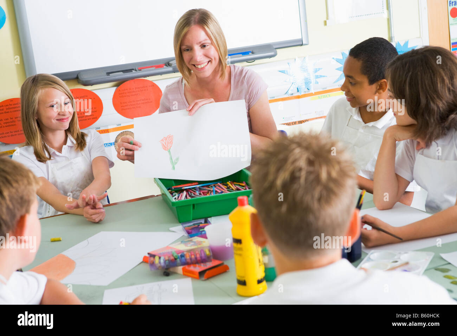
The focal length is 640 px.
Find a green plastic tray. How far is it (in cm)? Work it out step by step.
Location: (204, 202)
Opposite edges: (165, 202), (251, 192)
Span in pixels = √((251 - 165)² + (202 - 192)²) = 87 px
Real span ≈ 26.1 cm
Depth = focal length × real span / span in pixels = 640 × 26.1 / 87 = 192.0 cm
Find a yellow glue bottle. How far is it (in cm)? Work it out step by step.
Location: (246, 252)
Opposite edges: (239, 196), (253, 296)
Span in pixels = √((253 - 239)² + (296 - 196)²) = 101 px
Real span ≈ 23.1 cm
Depth = focal length × real span / span in pixels = 640 × 23.1 / 101 = 146.4 cm
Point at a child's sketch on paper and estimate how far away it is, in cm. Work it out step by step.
Location: (112, 255)
Opposite edges: (61, 281), (180, 233)
Span in pixels = √((180 - 61)² + (281 - 233)²) = 128 px
Real span ≈ 35.3 cm
Depth = focal length × real span / span in pixels = 640 × 35.3 / 128 = 176.5 cm
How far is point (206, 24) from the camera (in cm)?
230.7
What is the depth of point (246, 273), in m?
1.454
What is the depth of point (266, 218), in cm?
125.6
